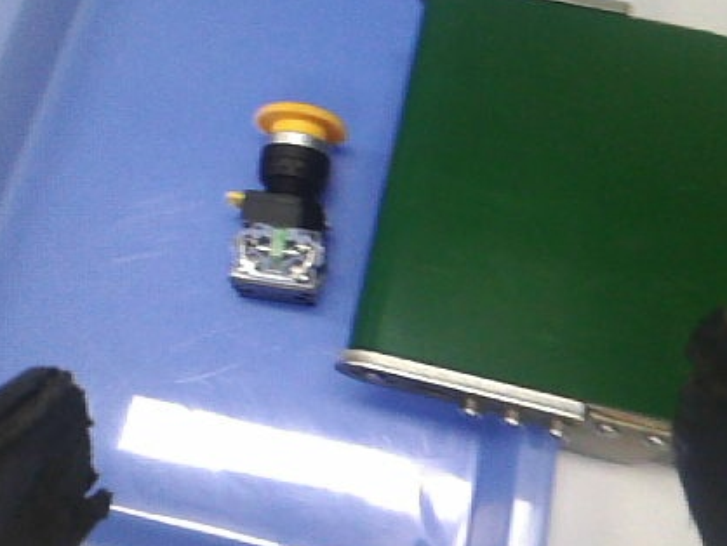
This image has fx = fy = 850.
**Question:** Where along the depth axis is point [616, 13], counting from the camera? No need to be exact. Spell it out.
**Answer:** Three hundred twenty-one millimetres.

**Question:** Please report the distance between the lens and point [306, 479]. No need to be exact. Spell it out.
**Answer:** Three hundred twenty-seven millimetres.

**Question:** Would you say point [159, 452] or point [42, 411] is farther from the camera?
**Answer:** Point [159, 452].

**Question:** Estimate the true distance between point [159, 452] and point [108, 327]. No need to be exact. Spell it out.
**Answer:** Fifty-four millimetres.

